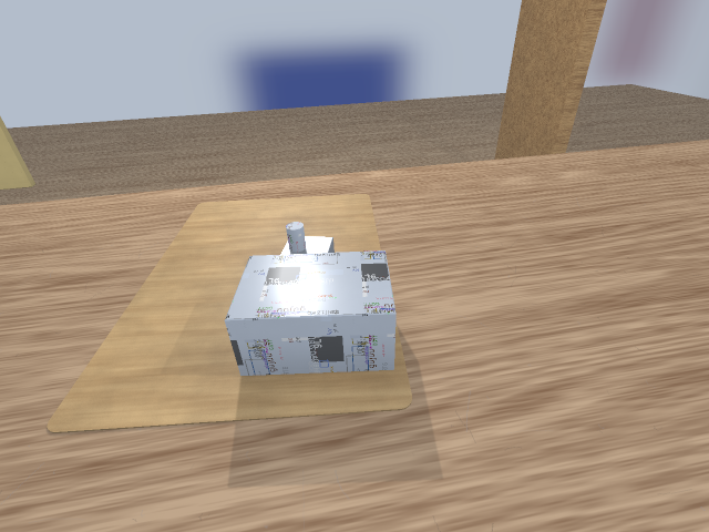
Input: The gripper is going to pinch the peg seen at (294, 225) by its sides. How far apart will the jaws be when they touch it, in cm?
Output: 1.8 cm.
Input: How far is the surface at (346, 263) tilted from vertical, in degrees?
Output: 90°.
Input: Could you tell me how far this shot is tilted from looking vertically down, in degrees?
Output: 56°.
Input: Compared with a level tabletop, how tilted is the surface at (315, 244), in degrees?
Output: 0°.
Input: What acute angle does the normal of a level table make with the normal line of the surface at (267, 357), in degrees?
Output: 90°.
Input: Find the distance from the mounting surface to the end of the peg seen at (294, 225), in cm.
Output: 2.6 cm.
